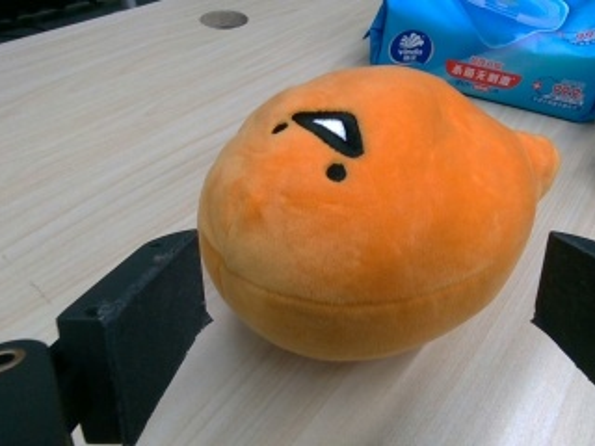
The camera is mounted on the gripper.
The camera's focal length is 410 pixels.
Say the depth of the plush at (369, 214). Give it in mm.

116

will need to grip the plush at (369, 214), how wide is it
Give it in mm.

108

